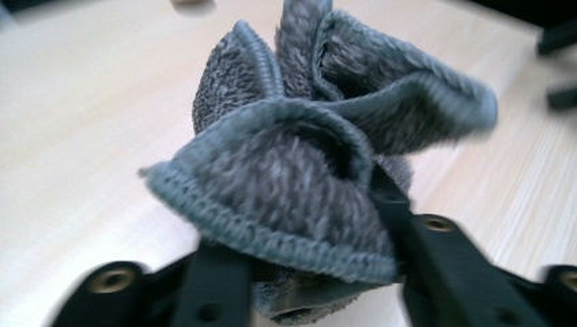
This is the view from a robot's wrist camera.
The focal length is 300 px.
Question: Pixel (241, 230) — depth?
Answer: 6.6 cm.

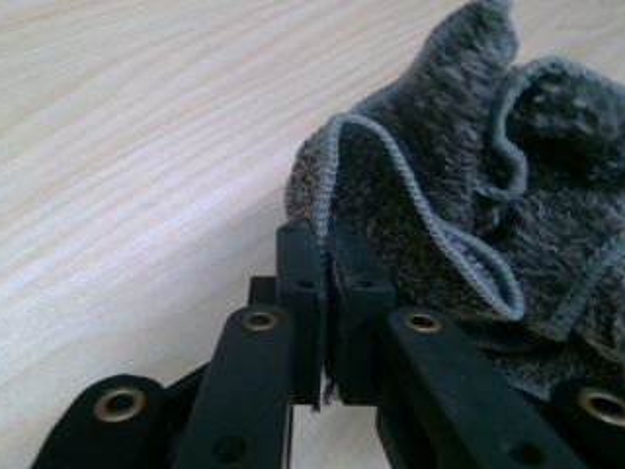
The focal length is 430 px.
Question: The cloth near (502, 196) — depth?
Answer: 9.8 cm.

